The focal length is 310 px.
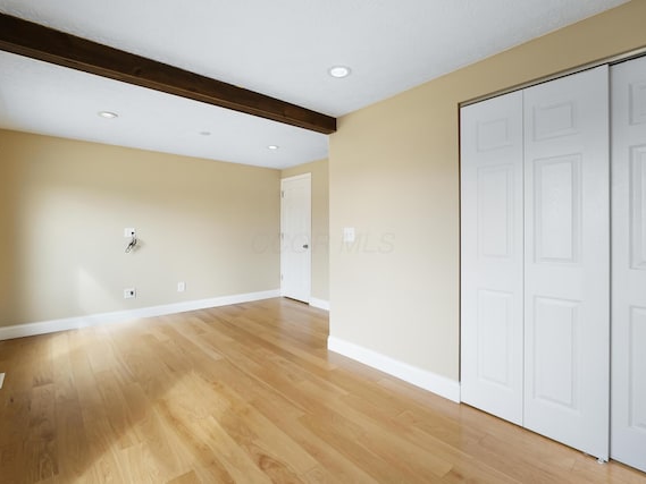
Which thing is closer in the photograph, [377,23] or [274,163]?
[377,23]

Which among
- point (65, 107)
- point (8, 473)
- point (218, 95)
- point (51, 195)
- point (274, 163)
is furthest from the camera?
point (274, 163)

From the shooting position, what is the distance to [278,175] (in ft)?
19.1

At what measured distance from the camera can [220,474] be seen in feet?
5.19

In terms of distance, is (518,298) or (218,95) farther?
(218,95)

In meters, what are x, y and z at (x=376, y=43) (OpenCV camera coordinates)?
(0.33, -1.22, 1.93)

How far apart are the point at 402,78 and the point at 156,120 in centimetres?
249

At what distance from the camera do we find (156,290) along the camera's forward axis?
14.9 feet

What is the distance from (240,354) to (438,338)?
190 cm

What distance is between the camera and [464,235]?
7.32 ft

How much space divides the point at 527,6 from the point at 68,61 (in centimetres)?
258

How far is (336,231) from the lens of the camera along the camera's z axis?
3237 millimetres

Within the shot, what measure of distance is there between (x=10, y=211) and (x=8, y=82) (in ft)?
6.06

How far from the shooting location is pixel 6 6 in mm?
1618

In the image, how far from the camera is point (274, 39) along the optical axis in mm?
1889

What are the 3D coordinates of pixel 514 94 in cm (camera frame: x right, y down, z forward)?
(122, -94, 200)

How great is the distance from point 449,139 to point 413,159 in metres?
0.30

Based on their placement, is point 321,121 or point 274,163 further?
point 274,163

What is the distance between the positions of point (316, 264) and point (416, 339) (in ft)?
9.09

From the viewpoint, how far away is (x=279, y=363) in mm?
2923

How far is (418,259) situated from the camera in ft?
8.23

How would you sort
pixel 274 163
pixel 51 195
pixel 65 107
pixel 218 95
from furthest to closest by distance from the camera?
pixel 274 163, pixel 51 195, pixel 65 107, pixel 218 95

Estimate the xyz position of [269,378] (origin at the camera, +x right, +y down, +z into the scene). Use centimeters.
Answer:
(-45, 115, 264)
